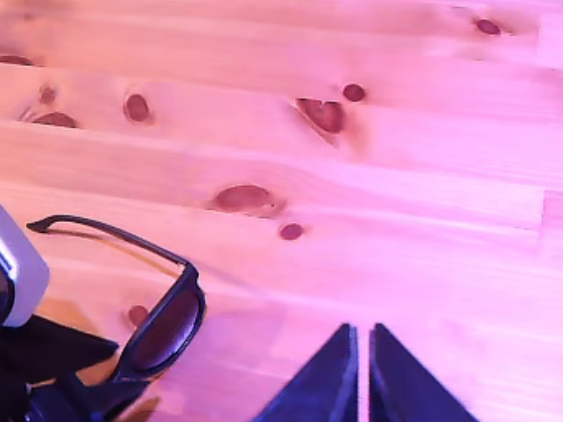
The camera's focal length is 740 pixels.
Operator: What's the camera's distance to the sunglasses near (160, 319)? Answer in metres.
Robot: 0.418 m
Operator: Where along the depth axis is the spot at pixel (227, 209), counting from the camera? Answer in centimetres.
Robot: 47.5 cm
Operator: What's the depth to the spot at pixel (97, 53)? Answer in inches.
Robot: 21.8 in
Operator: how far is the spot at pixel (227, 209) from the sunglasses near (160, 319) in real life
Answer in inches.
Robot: 3.5 in
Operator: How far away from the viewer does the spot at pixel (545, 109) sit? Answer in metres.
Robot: 0.468 m
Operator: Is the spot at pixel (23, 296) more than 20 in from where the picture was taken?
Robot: no
